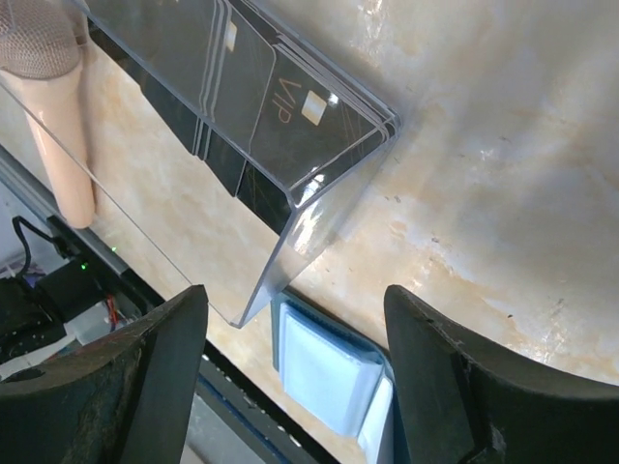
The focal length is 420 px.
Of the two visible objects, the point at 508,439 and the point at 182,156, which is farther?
the point at 182,156

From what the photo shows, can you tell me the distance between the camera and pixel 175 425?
109 mm

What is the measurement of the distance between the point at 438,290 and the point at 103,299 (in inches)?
18.45

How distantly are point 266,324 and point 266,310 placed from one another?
0.02 metres

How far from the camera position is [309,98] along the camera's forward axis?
0.15 metres

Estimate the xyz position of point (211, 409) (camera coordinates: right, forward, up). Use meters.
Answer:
(-0.123, 0.518, -0.221)

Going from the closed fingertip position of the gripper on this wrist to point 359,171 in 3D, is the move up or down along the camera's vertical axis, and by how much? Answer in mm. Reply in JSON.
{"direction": "up", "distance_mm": 44}

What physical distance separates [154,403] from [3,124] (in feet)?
1.73

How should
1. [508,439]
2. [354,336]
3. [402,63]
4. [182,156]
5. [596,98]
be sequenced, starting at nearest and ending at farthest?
[508,439] → [596,98] → [402,63] → [354,336] → [182,156]

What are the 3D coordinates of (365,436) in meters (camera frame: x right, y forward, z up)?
(0.035, 0.264, -0.130)

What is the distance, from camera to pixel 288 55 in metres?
0.16

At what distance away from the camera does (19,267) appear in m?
0.81

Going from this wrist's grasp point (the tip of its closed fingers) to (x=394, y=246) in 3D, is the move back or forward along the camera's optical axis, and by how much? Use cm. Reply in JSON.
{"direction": "forward", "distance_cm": 3.6}

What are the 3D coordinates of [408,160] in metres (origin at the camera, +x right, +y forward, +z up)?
(0.037, 0.157, 0.027)

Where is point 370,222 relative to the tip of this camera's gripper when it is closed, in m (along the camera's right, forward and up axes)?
(0.032, 0.037, 0.026)

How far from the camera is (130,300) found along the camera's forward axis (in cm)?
48.2

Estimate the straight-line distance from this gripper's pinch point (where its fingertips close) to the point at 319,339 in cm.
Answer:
9.9

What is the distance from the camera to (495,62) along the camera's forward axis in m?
0.12

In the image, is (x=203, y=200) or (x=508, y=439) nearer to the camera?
(x=508, y=439)

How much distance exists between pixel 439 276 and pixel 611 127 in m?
0.09

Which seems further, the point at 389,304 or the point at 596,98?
the point at 389,304

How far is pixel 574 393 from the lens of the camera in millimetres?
57

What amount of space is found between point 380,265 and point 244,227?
9.7cm

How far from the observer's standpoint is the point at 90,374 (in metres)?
0.07

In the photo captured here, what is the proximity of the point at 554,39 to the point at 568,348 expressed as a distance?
0.356ft

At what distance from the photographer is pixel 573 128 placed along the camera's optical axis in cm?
11.6

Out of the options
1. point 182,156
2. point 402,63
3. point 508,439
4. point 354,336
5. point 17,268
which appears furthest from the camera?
point 17,268
